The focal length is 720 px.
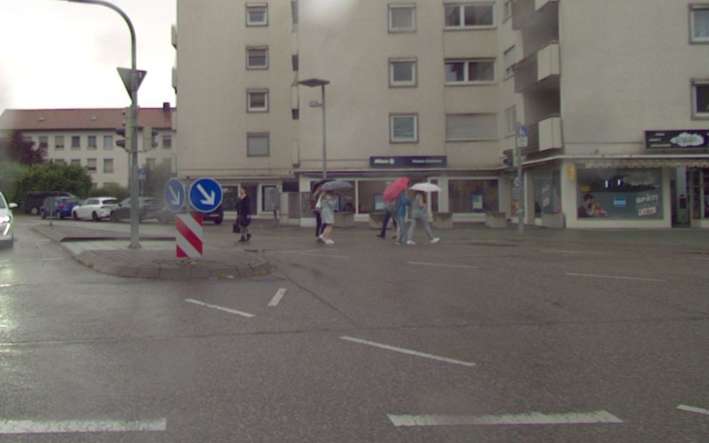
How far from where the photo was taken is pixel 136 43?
16.2 meters

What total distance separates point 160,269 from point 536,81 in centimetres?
2394

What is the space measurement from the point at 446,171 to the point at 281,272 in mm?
25962

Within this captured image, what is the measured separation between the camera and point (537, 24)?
108 feet

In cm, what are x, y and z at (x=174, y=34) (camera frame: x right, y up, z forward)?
(-1167, 1185, 4479)

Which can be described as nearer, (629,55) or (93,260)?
(93,260)

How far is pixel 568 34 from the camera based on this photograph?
28127 millimetres

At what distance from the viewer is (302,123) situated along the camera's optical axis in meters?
41.0

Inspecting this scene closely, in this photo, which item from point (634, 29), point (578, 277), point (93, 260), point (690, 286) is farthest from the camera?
point (634, 29)

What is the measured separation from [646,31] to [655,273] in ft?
61.4

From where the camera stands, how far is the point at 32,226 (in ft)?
85.2

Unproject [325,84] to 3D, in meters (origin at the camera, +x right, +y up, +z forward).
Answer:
(-1.55, 6.78, 36.36)

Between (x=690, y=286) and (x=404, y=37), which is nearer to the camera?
(x=690, y=286)

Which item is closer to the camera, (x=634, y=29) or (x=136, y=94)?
(x=136, y=94)

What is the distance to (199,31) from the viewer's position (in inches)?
1761

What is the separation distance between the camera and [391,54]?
120 feet

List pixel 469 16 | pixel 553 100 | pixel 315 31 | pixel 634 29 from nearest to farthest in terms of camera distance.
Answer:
pixel 634 29
pixel 553 100
pixel 315 31
pixel 469 16

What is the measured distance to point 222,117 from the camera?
4501 centimetres

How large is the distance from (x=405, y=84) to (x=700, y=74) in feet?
43.0

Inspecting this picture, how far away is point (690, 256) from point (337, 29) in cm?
2425

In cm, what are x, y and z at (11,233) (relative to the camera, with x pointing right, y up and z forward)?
(-872, -32, 1716)

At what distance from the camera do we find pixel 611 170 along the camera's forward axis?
93.2 ft

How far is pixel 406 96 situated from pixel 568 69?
10.1 meters
